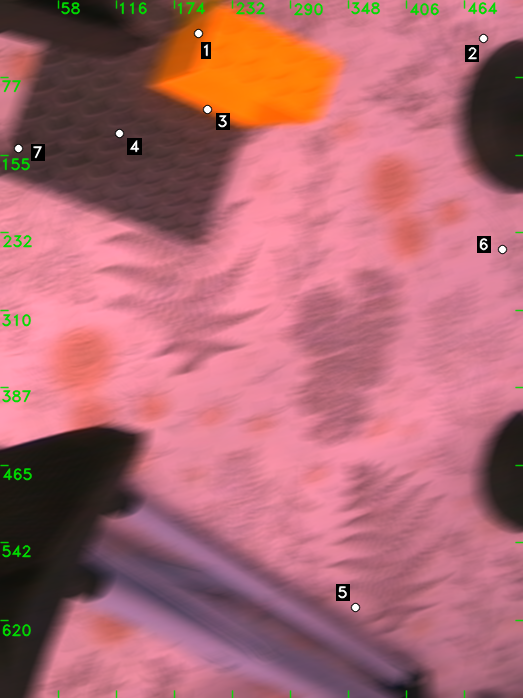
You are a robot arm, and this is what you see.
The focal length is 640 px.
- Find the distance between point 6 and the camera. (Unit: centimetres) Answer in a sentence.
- Point 6 lies at roughly 49.0 centimetres from the camera.
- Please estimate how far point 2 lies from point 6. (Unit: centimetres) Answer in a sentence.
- Point 6 lies at a distance from point 2 of about 15.6 centimetres.
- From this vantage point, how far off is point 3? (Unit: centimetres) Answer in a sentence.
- The distance between the camera and point 3 comes out to 36.7 centimetres.
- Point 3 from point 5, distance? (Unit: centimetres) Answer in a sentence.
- The direct distance between point 3 and point 5 works out to 39.1 centimetres.
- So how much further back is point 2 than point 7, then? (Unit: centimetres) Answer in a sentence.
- From the viewpoint, point 2 is farther than point 7 by approximately 9.8 centimetres.
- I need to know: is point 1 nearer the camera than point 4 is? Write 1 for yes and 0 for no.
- 1
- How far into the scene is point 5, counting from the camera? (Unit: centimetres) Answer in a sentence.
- Seen from the camera, point 5 lies at a depth of 53.4 centimetres.
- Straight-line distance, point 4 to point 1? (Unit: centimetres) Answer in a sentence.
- Measured in 3D, the distance from point 4 to point 1 is 9.2 centimetres.
